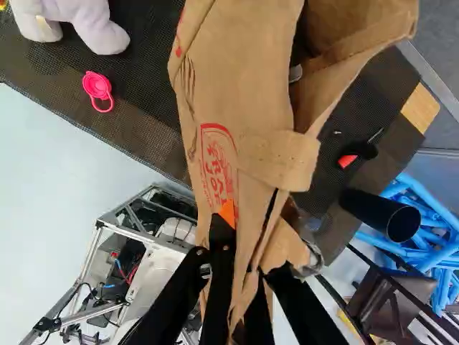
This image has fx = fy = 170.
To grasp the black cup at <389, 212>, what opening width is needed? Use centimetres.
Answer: 7.5 centimetres
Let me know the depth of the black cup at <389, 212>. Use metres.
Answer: 0.365 metres
